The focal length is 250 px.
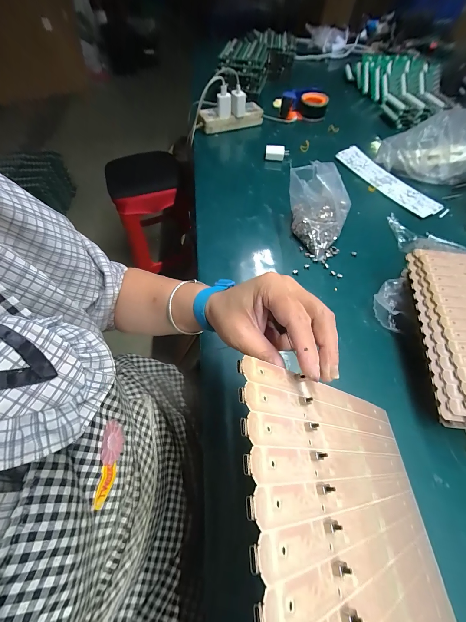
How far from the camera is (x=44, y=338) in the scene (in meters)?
0.159

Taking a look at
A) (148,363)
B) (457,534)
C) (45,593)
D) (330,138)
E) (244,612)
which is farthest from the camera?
(330,138)

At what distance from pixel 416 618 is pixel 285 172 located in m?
0.756

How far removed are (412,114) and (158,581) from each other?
131.6 centimetres

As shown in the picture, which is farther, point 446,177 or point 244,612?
point 446,177

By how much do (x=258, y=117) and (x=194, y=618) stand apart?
3.771 ft

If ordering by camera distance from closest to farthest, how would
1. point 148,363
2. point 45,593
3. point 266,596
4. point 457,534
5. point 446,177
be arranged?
point 266,596, point 45,593, point 457,534, point 148,363, point 446,177

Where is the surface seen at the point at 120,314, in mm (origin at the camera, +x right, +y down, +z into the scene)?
(-150, 5, 335)

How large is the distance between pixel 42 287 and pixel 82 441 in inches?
5.32

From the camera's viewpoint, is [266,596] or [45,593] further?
[45,593]

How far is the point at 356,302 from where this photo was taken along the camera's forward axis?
43.8 cm

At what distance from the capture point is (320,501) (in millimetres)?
149

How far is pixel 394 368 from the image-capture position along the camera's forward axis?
1.234ft

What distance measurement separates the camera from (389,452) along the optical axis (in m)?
0.275

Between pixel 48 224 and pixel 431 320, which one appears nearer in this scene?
pixel 48 224

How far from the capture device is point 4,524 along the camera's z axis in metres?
0.152

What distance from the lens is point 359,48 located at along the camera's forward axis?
1.547m

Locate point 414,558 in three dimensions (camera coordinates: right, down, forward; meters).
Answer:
(0.154, 0.210, 0.213)

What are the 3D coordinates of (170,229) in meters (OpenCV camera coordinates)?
(-0.391, -0.510, 1.571)

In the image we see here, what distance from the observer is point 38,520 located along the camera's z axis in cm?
16.8

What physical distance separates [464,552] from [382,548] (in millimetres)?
187

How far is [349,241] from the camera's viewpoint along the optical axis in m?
0.506

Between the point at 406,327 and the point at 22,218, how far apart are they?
48.7 centimetres
